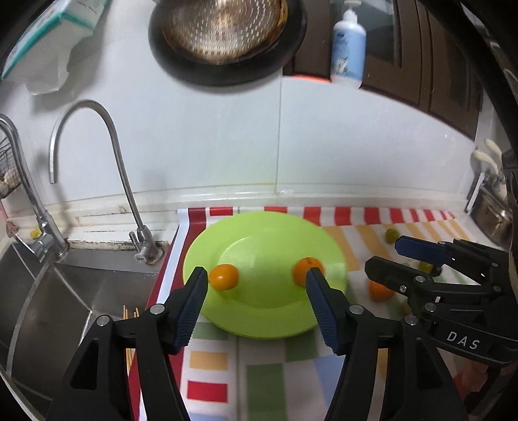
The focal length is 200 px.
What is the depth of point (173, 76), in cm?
21.7
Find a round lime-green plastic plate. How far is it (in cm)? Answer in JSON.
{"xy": [263, 244], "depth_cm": 30.2}
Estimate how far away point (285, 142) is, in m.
0.301
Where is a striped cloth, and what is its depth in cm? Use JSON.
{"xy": [229, 377], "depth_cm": 15.3}
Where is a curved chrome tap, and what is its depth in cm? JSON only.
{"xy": [148, 253], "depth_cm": 26.9}
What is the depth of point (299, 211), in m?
0.354
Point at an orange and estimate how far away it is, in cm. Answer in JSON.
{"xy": [223, 277], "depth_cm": 22.3}
